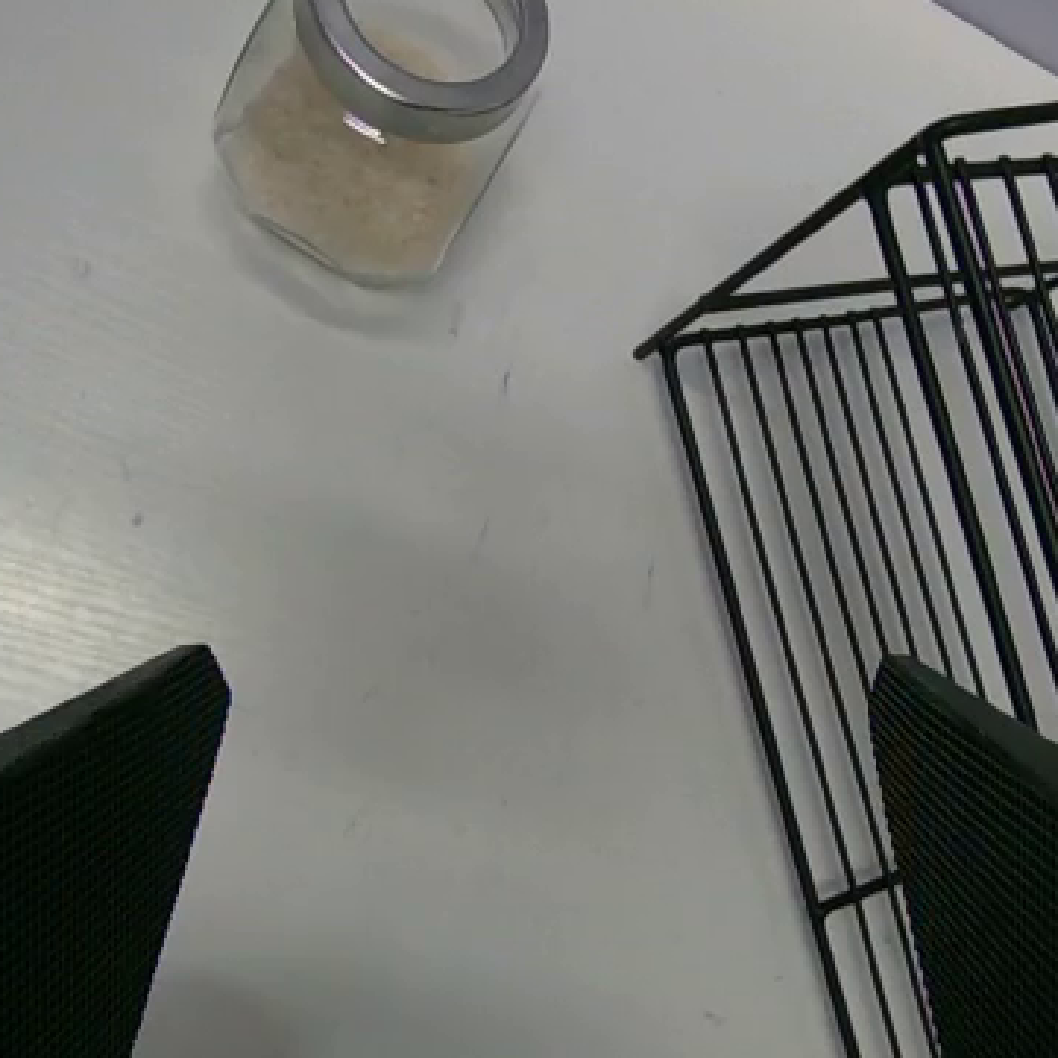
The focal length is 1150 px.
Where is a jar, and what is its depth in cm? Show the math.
Position in the image: (385, 80)
Endpoints: (268, 9), (504, 151)
Span in the image = sqrt((504 - 268)^2 + (151 - 9)^2) = 275 px
True span: about 7.3 cm
Depth = focal length * true span / span in the image = 1150 * 7.3 / 275 = 30.5 cm
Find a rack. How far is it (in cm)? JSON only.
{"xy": [1030, 461], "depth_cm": 27.6}
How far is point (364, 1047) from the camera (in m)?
0.345
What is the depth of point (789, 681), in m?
0.426
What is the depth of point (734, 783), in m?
0.410
